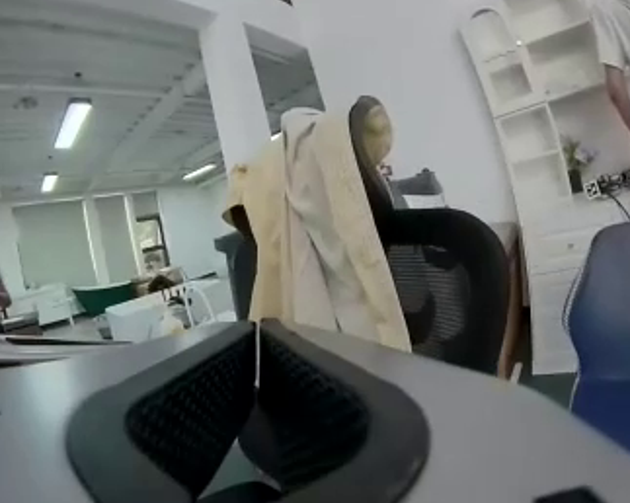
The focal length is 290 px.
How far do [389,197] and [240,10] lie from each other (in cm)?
208.2

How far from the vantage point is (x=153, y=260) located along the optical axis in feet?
15.641

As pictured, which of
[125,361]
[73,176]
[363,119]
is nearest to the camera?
[125,361]

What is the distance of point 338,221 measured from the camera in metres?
0.292

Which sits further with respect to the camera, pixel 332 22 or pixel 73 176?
pixel 73 176

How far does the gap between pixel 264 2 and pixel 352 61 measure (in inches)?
33.85

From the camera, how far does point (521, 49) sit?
122.8 cm

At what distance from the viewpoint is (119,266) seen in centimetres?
451.0

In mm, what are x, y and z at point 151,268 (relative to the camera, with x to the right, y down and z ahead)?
(-2831, 396, 4746)

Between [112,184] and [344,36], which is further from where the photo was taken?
[112,184]

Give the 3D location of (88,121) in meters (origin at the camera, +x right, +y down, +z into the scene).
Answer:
(-2.576, -1.382, 2.514)

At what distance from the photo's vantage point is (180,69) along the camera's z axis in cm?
222.4

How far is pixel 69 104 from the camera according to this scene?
161.7cm

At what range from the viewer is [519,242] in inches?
56.75

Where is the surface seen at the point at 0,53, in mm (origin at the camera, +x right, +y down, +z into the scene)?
(-2183, -1265, 1025)

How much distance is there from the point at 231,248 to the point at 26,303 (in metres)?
5.126

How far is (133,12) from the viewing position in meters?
1.090

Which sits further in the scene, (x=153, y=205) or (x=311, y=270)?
(x=153, y=205)

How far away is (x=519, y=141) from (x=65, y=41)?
9.987 feet

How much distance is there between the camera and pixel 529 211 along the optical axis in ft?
5.002

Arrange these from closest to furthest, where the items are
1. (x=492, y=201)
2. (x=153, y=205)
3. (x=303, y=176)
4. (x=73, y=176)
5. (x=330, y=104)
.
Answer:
(x=303, y=176)
(x=492, y=201)
(x=330, y=104)
(x=73, y=176)
(x=153, y=205)

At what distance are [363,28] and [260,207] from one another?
2.135 m

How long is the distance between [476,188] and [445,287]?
5.643 ft
